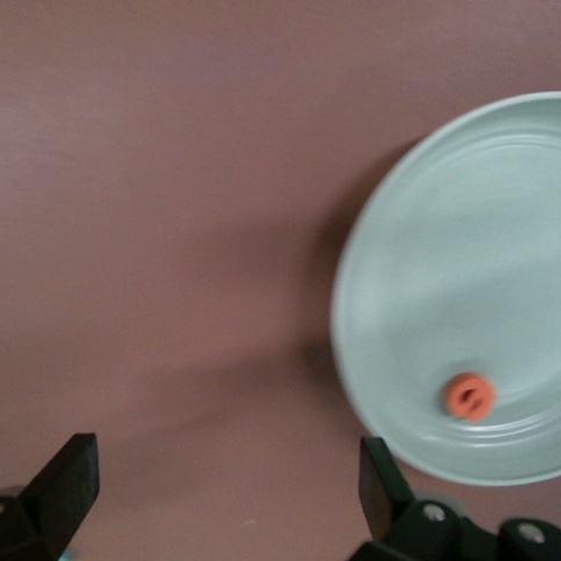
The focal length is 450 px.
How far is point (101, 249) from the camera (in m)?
0.222
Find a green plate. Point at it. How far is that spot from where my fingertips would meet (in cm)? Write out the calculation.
Where the fingertips would meet: pixel (232, 447), depth ≈ 16.4 cm
Green plate: pixel (539, 234), depth ≈ 23.7 cm
Forward = object depth - fingertip depth = 23.7 - 16.4 = 7.3 cm
Right of the fingertips ≈ 15.7 cm
Down from the fingertips ≈ -8.5 cm
Straight-line distance = √(forward² + right² + down²) = √(7.3² + 15.7² + (-8.5)²) = 19.3 cm
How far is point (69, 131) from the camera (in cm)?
21.0
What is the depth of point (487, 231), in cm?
23.5
